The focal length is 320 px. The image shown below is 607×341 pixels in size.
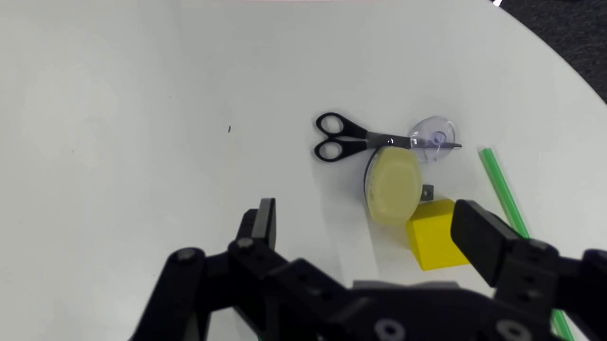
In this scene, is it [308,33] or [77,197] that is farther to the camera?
[77,197]

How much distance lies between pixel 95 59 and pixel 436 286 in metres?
0.41

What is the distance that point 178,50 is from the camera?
0.35m

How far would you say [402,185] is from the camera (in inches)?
10.79

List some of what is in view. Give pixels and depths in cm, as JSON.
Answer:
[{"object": "yellow block", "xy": [437, 237], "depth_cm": 29.1}, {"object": "table", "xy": [380, 70], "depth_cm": 32.6}, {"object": "probably slick jar", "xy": [395, 187], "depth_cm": 27.5}]

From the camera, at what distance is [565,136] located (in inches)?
12.32

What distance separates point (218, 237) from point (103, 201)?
14.7 centimetres

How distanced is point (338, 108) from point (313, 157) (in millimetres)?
58

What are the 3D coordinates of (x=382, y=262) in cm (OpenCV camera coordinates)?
(9.1, 10.0, 35.3)

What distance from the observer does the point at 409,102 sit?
1.073ft

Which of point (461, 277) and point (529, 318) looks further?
point (461, 277)

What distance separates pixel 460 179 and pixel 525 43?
140mm

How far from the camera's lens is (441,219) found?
0.29 metres

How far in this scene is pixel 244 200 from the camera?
0.36 meters

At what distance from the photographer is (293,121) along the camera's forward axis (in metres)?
0.34

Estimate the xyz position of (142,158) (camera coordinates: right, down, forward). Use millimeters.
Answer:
(-178, -13, 372)

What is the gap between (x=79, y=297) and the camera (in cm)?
40.8
